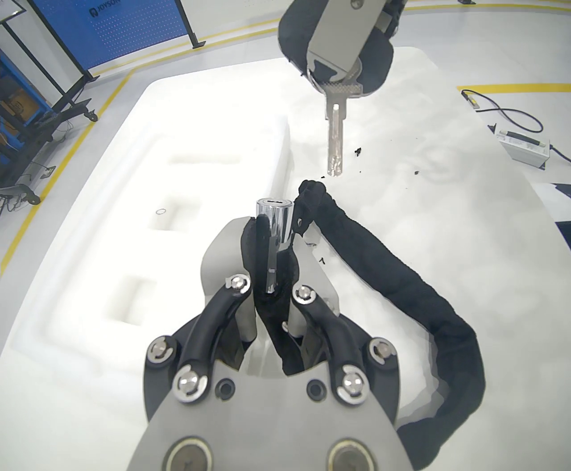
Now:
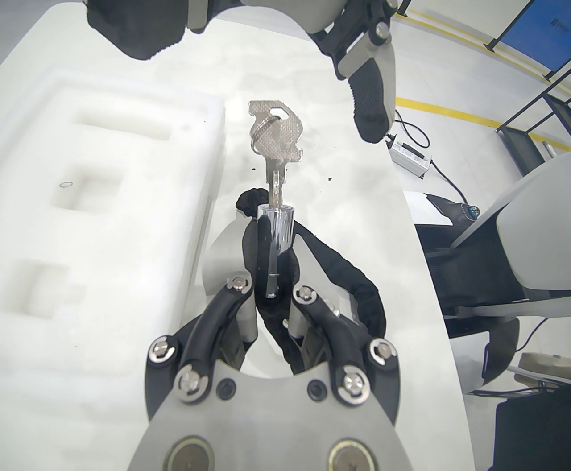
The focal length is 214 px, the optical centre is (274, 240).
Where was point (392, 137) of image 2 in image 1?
[492, 127]
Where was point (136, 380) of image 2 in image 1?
hidden
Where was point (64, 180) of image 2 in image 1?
[159, 208]
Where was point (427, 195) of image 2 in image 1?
[556, 185]
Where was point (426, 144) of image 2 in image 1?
[539, 128]
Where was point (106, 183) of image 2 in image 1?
[190, 208]
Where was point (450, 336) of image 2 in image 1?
out of view
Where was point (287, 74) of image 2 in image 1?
hidden
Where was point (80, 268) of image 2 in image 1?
[165, 280]
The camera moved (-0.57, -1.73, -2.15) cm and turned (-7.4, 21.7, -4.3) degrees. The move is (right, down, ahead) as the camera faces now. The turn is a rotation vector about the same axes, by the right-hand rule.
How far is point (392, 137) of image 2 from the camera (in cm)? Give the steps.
In image 1: (492, 127)
Lens distortion: too large to triangulate
Estimated depth ≈ 120.0 cm
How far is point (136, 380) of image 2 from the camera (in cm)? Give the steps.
In image 1: hidden, so can't triangulate
Estimated depth ≈ 13.2 cm
